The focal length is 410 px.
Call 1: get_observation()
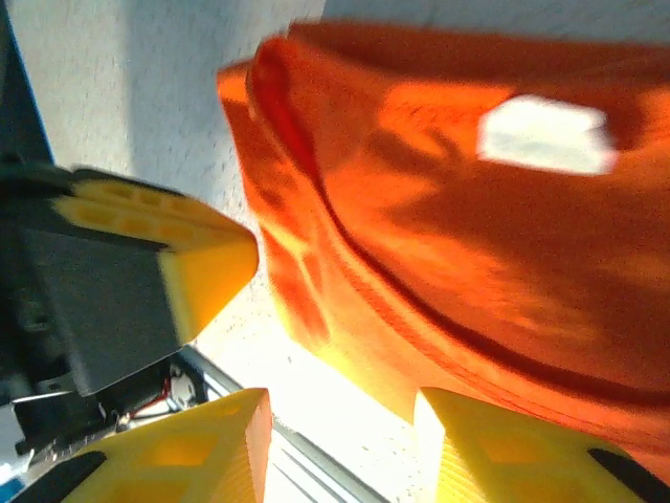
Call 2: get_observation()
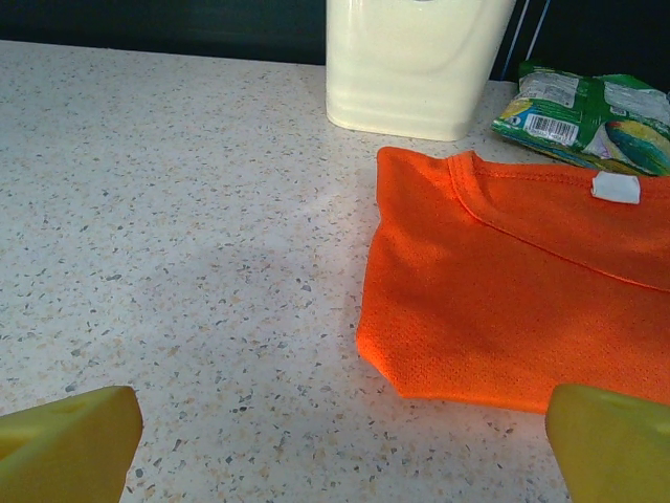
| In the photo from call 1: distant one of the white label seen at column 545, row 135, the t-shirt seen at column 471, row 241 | the t-shirt |
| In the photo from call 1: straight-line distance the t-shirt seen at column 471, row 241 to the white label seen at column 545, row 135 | 1.4 inches |
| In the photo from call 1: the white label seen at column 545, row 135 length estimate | 1.1 inches |
